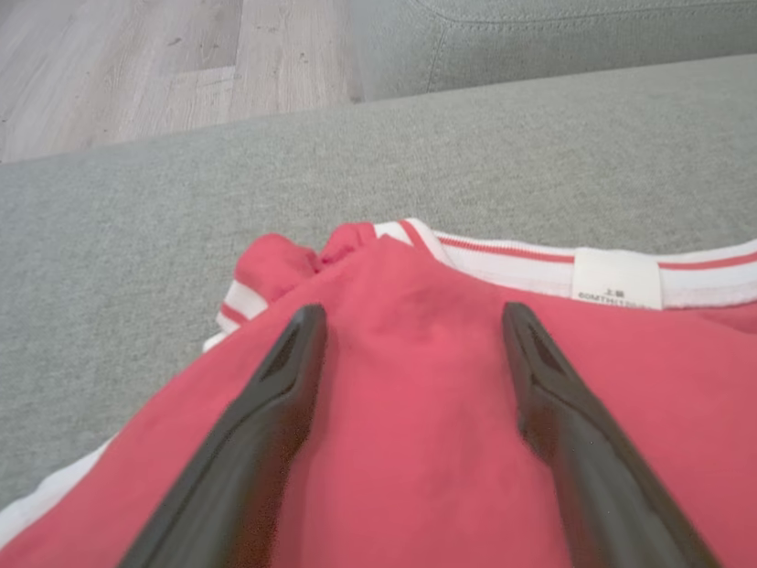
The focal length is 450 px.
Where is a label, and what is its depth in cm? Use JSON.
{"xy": [616, 273], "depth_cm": 13.6}
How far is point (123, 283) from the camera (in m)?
0.15
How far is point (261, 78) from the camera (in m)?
0.90
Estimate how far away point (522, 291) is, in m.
0.12
